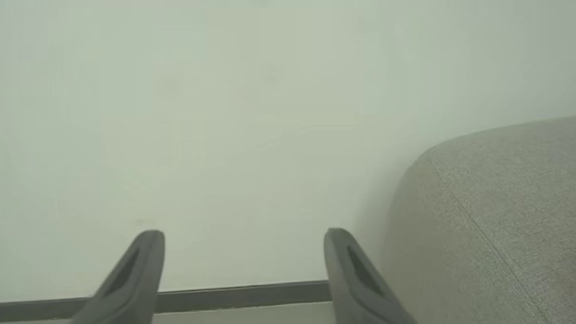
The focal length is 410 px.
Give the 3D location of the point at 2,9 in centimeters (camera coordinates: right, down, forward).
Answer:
(-36.7, -19.7, 53.0)

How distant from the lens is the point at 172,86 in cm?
57.1

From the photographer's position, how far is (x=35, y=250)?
691mm

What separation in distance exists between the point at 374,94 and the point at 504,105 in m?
0.173

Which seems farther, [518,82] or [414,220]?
[518,82]

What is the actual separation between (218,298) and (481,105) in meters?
0.533

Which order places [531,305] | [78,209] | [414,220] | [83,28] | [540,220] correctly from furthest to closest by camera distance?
[78,209]
[83,28]
[414,220]
[540,220]
[531,305]

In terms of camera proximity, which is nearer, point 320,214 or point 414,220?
point 414,220

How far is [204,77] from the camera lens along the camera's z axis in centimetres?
56.6

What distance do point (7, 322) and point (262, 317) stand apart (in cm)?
54.2

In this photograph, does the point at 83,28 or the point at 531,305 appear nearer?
the point at 531,305

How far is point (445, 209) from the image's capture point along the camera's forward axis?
407 millimetres

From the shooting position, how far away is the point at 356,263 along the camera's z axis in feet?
0.313

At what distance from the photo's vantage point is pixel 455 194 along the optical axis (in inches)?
16.15

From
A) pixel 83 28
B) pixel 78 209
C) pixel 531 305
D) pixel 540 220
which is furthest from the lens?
pixel 78 209

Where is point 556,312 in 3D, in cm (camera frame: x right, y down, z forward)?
(17.4, 9.7, 25.8)

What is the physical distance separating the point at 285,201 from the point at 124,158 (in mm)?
257

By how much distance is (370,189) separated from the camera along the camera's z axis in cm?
63.6

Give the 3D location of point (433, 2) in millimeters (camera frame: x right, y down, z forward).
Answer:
(171, -186, 525)

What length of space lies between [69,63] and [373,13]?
401 mm

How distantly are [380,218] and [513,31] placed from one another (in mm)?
302

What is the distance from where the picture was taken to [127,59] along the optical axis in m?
0.556

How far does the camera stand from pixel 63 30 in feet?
1.777
